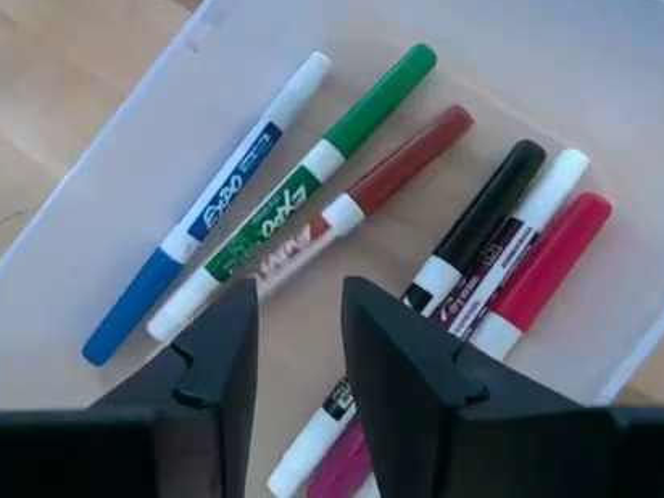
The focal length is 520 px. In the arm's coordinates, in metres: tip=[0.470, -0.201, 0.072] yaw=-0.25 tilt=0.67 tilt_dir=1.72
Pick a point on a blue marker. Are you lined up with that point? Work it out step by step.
Blue marker: at (160, 271)
Spot straight below the gripper: (349, 313)
Gap right in the image ≈ -0.062 m
Gap up in the image ≈ 0.014 m
Image right, in the arm's axes = (cos(yaw), sin(yaw)) = (cos(-0.25), sin(-0.25)) = (0.969, -0.247)
Image up, in the arm's axes = (-sin(yaw), cos(yaw)) = (0.247, 0.969)
Move = gap right × image right + gap up × image up = -0.062 × (0.969, -0.247) + 0.014 × (0.247, 0.969) = (-0.057, 0.029) m
Goal = tip + move = (0.470, -0.201) + (-0.057, 0.029) = (0.413, -0.172) m
Length of the move = √((-0.057)² + 0.029²) = 0.064 m
Lined up (within 0.02 m)? 0.064 ≥ 0.02, so no
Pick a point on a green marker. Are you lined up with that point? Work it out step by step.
Green marker: at (376, 105)
Spot straight below the gripper: (349, 313)
Gap right in the image ≈ 0.014 m
Gap up in the image ≈ 0.067 m
Image right, in the arm's axes = (cos(yaw), sin(yaw)) = (cos(-0.25), sin(-0.25)) = (0.969, -0.247)
Image up, in the arm's axes = (-sin(yaw), cos(yaw)) = (0.247, 0.969)
Move = gap right × image right + gap up × image up = 0.014 × (0.969, -0.247) + 0.067 × (0.247, 0.969) = (0.030, 0.061) m
Goal = tip + move = (0.470, -0.201) + (0.030, 0.061) = (0.500, -0.140) m
Length of the move = √(0.030² + 0.061²) = 0.068 m
Lined up (within 0.02 m)? 0.068 ≥ 0.02, so no
